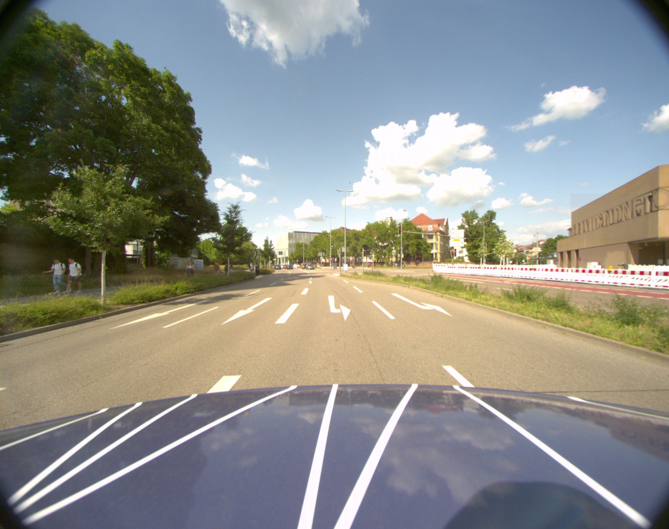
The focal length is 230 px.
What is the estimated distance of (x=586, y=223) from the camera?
25317 millimetres

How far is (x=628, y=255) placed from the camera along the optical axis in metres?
18.3

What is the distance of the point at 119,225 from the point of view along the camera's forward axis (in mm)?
8229

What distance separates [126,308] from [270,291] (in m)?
6.83

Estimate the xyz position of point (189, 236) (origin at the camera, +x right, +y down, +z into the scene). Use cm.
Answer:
(-1373, -288, 2206)

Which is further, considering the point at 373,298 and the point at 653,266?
the point at 653,266

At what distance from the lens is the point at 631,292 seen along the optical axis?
12362 millimetres

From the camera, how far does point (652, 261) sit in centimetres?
1774

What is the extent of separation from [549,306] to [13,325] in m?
14.2

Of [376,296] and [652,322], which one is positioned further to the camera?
[376,296]

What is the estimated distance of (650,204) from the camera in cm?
1622

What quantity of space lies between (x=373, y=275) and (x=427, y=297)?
11602mm

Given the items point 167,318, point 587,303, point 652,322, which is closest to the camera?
point 652,322

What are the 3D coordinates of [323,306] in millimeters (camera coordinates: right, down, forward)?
(-474, 1554, 9245)

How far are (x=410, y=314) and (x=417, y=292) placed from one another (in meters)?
5.28

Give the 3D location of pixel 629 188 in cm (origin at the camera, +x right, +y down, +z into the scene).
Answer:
(2260, -606, 1806)

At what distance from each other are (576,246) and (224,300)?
123 ft

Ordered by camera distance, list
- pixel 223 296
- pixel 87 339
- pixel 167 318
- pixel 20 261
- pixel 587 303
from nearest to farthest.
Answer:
pixel 87 339
pixel 167 318
pixel 587 303
pixel 223 296
pixel 20 261

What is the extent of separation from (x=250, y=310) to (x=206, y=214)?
16.4 meters

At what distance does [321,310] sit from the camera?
28.1 feet

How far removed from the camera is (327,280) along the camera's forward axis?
22833 mm

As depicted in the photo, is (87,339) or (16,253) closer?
(87,339)

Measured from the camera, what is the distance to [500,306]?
8.25 m
